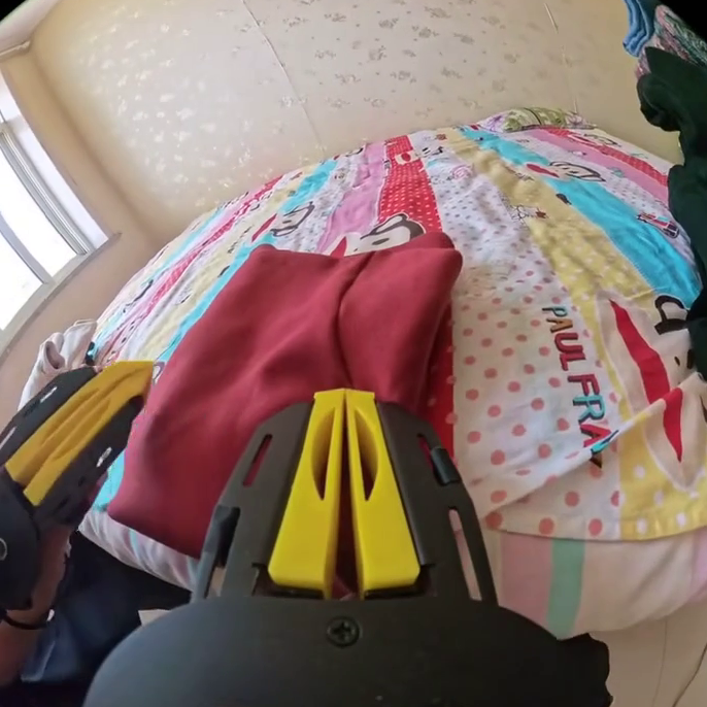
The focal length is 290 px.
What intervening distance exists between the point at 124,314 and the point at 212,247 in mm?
413

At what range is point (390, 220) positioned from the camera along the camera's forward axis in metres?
0.486

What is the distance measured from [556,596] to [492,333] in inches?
7.50

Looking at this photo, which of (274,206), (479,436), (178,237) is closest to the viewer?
(479,436)

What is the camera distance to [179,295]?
626 mm

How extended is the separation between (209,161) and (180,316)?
4.893 ft

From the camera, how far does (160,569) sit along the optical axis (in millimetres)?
192

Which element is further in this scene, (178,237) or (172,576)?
(178,237)

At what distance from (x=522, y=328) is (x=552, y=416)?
0.087 m

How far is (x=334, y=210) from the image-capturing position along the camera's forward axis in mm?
637

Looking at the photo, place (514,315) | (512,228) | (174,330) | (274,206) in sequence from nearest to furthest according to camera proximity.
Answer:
(514,315), (512,228), (174,330), (274,206)

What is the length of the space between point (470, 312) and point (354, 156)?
4.382 ft

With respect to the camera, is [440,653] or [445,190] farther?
[445,190]

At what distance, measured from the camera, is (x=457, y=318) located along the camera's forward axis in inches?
9.76

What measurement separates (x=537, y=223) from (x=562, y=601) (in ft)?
1.424

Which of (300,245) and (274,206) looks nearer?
(300,245)

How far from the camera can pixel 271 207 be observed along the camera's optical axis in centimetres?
90.8

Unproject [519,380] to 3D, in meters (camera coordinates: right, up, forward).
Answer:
(0.115, -0.015, 0.181)

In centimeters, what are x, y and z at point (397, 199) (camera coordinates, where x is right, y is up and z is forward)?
(9.0, 31.6, 55.4)

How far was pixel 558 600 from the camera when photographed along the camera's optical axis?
94 mm

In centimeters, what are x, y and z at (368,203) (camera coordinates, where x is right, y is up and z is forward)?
(3.4, 32.7, 59.5)

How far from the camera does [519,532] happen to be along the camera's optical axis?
118 millimetres

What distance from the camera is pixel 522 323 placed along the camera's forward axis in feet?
0.730
